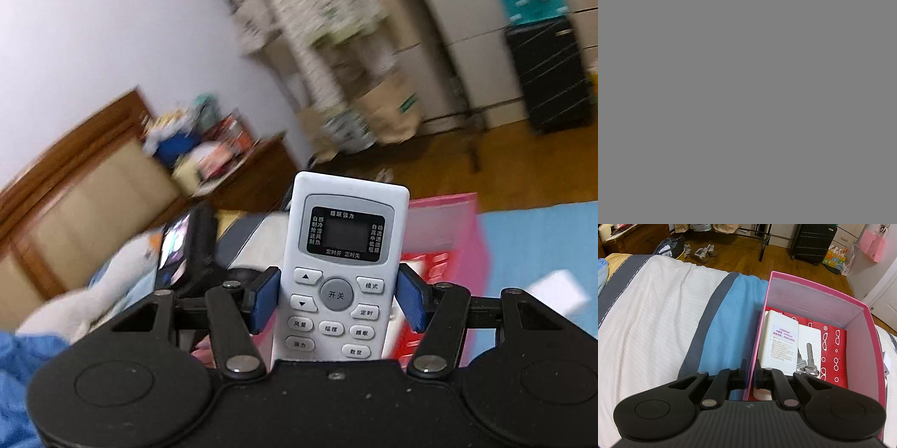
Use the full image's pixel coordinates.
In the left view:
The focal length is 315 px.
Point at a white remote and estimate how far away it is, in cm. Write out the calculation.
Position in the image: (340, 268)
Edges: (282, 264), (396, 279)
Size in pixels = sqrt((396 - 282)^2 + (279 - 264)^2) = 115 px
Real size: about 4.4 cm
Depth = focal length * real size / size in pixels = 315 * 4.4 / 115 = 12.1 cm
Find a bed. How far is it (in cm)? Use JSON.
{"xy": [552, 230], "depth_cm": 34.9}
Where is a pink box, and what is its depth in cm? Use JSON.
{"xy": [446, 230], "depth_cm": 38.3}
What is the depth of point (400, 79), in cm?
152.6
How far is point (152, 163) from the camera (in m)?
1.119
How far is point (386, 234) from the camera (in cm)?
11.5
